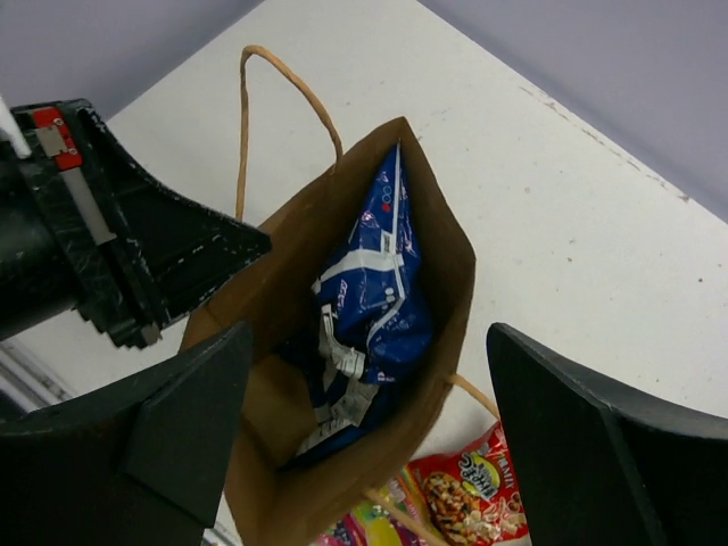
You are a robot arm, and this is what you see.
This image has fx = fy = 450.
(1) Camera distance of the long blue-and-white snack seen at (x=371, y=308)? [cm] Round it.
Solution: 28 cm
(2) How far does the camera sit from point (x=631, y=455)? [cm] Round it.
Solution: 7 cm
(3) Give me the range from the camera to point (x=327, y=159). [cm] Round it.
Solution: 58 cm
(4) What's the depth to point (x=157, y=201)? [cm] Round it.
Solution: 20 cm
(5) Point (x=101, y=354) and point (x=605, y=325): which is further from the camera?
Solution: Point (x=605, y=325)
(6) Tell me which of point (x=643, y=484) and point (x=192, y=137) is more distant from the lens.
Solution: Point (x=192, y=137)
